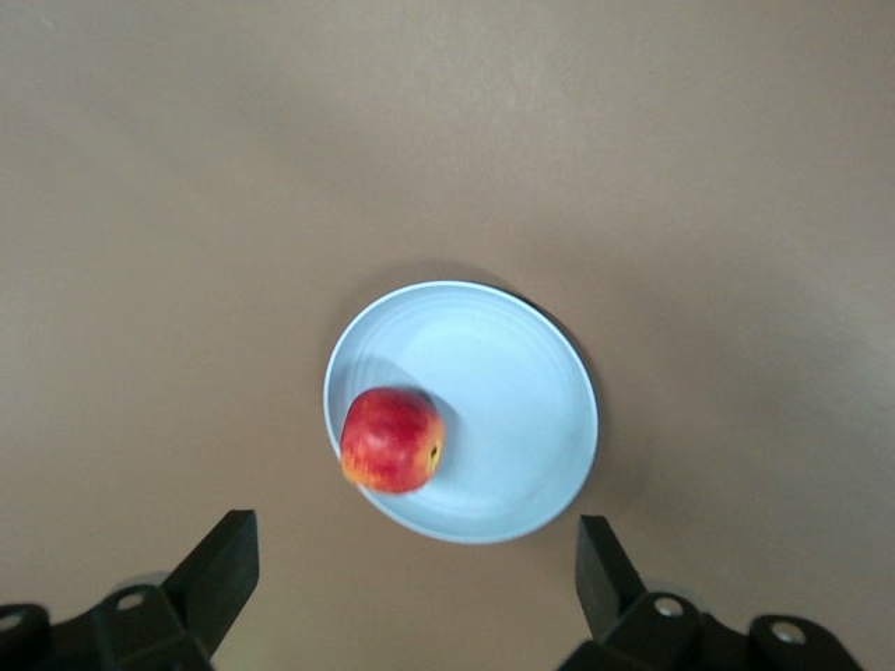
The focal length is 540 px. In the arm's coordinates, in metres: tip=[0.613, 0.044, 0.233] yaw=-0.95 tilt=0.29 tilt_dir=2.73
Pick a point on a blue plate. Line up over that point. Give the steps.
Blue plate: at (505, 378)
Going straight down, the gripper lands at: (516, 356)
Error right in the image: about -0.007 m
Error up in the image: about -0.017 m
Image right, in the arm's axes = (cos(yaw), sin(yaw)) = (cos(-0.95), sin(-0.95)) = (0.582, -0.813)
Image up, in the arm's axes = (-sin(yaw), cos(yaw)) = (0.813, 0.582)
Move = error right * image right + error up * image up = -0.007 * (0.582, -0.813) + (-0.017) * (0.813, 0.582) = (-0.018, -0.004) m
New position = tip + move = (0.613, 0.044) + (-0.018, -0.004) = (0.595, 0.040) m
Length of the move = sqrt((-0.018)^2 + (-0.004)^2) = 0.018 m
Already lined up (within 0.02 m)? 0.018 < 0.02, so yes
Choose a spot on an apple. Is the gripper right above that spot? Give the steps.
Apple: at (393, 434)
Going straight down, the gripper lands at: (516, 356)
Error right in the image: about -0.072 m
Error up in the image: about -0.041 m
Image right, in the arm's axes = (cos(yaw), sin(yaw)) = (cos(-0.95), sin(-0.95)) = (0.582, -0.813)
Image up, in the arm's axes = (-sin(yaw), cos(yaw)) = (0.813, 0.582)
Move = error right * image right + error up * image up = -0.072 * (0.582, -0.813) + (-0.041) * (0.813, 0.582) = (-0.075, 0.035) m
New position = tip + move = (0.613, 0.044) + (-0.075, 0.035) = (0.538, 0.079) m
Length of the move = sqrt((-0.075)^2 + 0.035^2) = 0.083 m
Lined up (within 0.02 m)? 0.083 >= 0.02, so no
